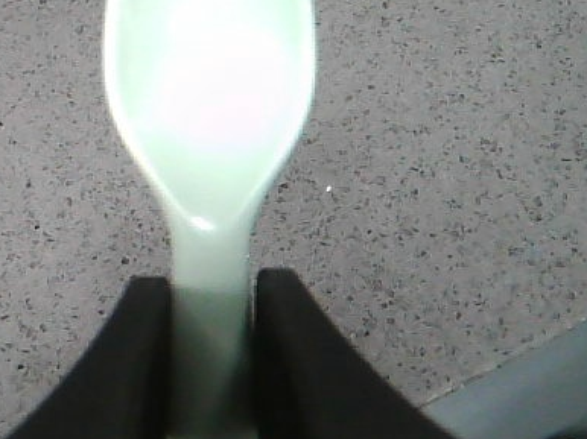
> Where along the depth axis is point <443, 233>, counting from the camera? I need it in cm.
about 31.9cm
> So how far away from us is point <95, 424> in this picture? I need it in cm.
about 7.7cm
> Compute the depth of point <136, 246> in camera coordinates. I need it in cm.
about 30.9cm
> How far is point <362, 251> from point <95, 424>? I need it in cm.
about 24.2cm
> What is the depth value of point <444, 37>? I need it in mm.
about 349mm
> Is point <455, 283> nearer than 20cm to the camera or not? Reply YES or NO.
NO
